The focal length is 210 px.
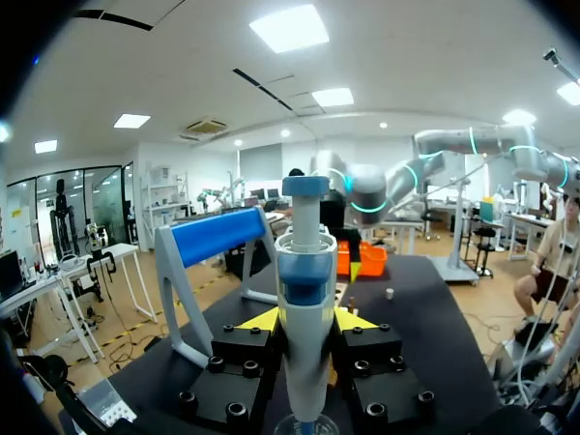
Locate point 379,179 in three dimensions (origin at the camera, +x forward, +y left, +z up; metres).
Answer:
(0.469, -0.220, 0.097)

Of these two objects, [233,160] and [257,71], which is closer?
[257,71]

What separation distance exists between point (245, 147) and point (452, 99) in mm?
5704

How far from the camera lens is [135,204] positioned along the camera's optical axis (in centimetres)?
385.3

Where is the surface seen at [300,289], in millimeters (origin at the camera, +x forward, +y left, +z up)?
(76, -4, -28)

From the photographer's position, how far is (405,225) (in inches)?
68.21

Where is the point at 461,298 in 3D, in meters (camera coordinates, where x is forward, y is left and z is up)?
(1.415, -1.734, -0.796)

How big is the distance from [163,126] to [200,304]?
350.0cm

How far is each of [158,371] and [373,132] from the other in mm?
5693

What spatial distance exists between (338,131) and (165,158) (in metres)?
4.447

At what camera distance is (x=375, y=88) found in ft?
8.288

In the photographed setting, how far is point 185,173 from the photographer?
191.89 inches

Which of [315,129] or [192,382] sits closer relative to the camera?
[192,382]

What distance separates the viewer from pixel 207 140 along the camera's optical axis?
488.7 centimetres

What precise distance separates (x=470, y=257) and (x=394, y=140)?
3.645 m

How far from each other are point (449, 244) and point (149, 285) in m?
5.219

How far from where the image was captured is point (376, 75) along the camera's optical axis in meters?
2.136

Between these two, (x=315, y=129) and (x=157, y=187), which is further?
(x=315, y=129)

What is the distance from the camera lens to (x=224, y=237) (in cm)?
37.9

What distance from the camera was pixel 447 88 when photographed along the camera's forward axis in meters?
1.906

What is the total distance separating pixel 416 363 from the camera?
248mm

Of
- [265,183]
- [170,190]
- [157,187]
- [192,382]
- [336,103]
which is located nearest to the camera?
[192,382]

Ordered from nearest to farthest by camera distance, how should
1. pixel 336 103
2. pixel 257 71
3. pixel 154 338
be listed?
1. pixel 154 338
2. pixel 257 71
3. pixel 336 103
